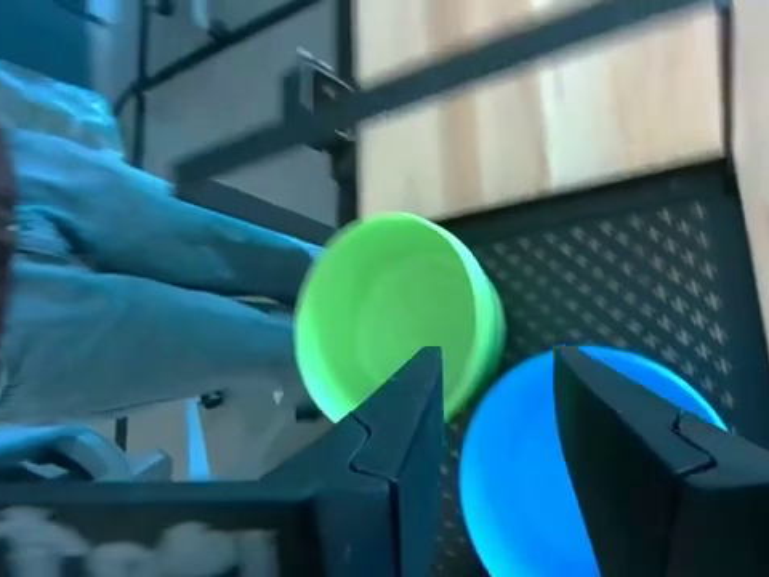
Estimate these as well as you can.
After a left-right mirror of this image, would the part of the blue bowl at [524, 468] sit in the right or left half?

left

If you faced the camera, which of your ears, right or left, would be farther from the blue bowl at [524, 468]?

right

